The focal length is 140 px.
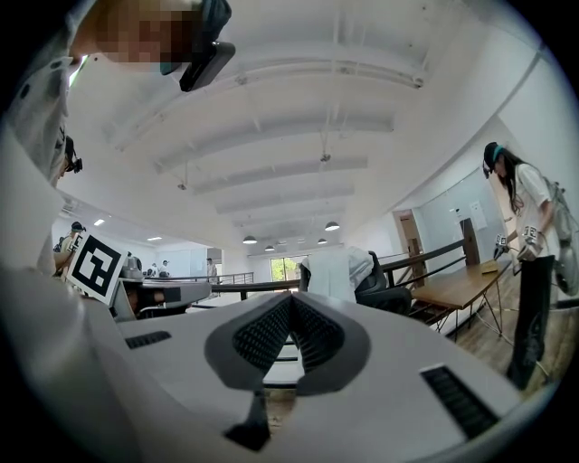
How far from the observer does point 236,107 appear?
182.7cm

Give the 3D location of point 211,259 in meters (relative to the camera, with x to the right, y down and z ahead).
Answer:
(-4.076, 1.621, 6.143)

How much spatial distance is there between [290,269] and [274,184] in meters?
4.958

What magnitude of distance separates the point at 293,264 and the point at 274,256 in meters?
1.181

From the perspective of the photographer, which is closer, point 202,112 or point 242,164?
point 202,112

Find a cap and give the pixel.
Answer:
[491, 152]

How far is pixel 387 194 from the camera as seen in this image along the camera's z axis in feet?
10.739

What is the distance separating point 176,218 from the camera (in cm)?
445.3

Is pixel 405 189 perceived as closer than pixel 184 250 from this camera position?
Yes

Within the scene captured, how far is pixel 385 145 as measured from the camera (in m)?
2.693

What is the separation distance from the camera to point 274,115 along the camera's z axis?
83.84 inches

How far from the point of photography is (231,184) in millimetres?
3893

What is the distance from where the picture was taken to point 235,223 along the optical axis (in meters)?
6.279

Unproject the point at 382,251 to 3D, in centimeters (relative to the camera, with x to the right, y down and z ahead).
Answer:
(323.5, 88.1, 440.6)

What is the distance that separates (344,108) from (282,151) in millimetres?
1701

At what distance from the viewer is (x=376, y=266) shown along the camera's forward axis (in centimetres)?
47.4

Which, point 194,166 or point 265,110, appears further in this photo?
point 194,166

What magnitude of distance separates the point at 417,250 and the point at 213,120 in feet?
16.923
